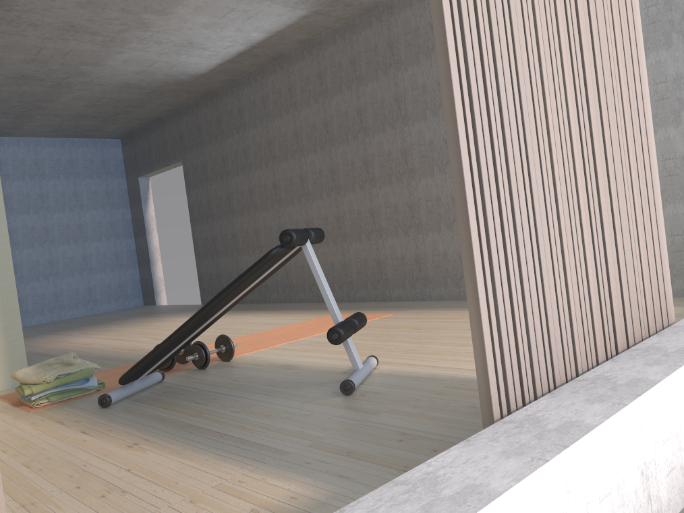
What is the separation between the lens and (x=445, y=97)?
1291mm

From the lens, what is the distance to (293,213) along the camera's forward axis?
6784 mm

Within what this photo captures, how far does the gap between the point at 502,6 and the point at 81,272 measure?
905 centimetres

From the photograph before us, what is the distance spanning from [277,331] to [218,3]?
2.78 m

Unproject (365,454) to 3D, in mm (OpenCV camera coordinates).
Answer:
(72, 616, 1860)

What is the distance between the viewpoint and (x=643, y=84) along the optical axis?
6.45ft

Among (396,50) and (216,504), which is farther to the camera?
(396,50)

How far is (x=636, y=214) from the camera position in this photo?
6.09 feet

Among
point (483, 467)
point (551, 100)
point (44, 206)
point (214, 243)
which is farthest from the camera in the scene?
point (44, 206)

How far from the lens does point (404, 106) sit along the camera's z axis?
5453mm

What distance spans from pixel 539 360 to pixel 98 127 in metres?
8.69

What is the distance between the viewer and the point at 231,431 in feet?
7.50

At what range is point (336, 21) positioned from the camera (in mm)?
5779

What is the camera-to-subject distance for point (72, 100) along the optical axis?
23.8 feet

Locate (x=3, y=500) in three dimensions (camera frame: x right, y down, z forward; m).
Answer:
(-0.38, 0.28, 0.68)

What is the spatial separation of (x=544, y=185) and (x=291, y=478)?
3.56ft

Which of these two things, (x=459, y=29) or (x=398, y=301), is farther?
(x=398, y=301)

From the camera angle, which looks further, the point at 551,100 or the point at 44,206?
the point at 44,206

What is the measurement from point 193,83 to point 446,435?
6283mm

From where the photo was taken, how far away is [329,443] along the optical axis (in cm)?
201

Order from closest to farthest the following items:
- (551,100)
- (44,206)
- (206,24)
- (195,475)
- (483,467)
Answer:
(483,467) → (551,100) → (195,475) → (206,24) → (44,206)

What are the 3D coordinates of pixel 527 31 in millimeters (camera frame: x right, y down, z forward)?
(455, -553, 1470)

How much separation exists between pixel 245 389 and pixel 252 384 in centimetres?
10
